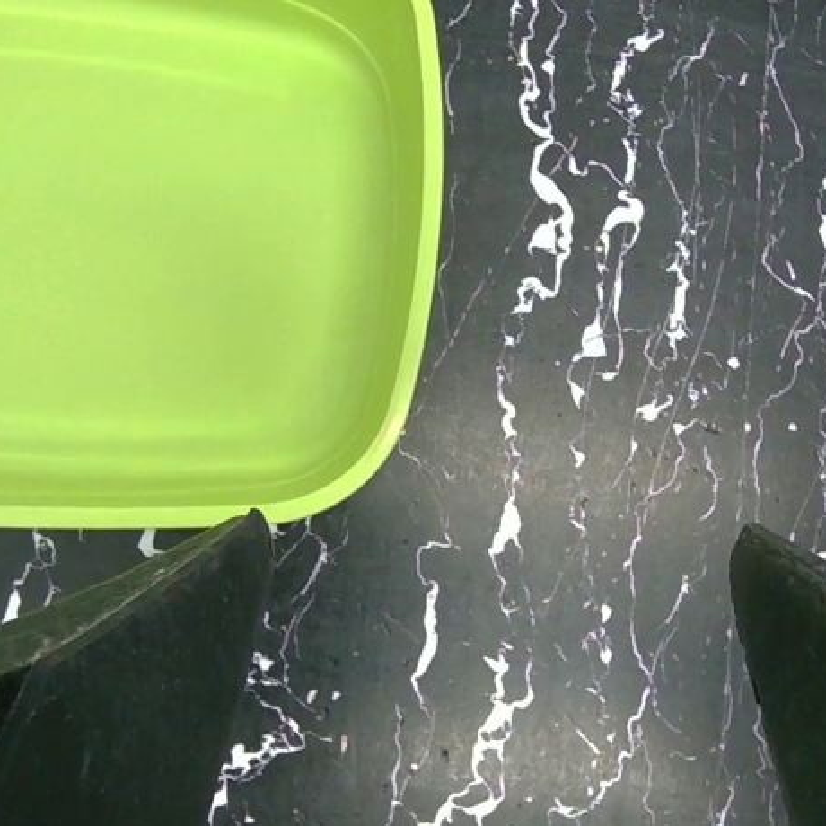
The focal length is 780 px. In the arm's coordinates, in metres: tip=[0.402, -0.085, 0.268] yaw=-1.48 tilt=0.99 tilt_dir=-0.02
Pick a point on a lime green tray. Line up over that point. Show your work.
Lime green tray: at (99, 193)
Spot straight below the gripper: (423, 528)
Offset right in the image ≈ -0.166 m
Offset up in the image ≈ 0.166 m
Image right, in the arm's axes = (cos(yaw), sin(yaw)) = (cos(-1.48), sin(-1.48)) = (0.091, -0.996)
Image up, in the arm's axes = (-sin(yaw), cos(yaw)) = (0.996, 0.091)
Move = offset right × image right + offset up × image up = -0.166 × (0.091, -0.996) + 0.166 × (0.996, 0.091) = (0.150, 0.180) m
Goal = tip + move = (0.402, -0.085) + (0.150, 0.180) = (0.552, 0.095) m
Length of the move = √(0.150² + 0.180²) = 0.234 m
Lined up to begin with (within 0.02 m)? 0.234 ≥ 0.02, so no
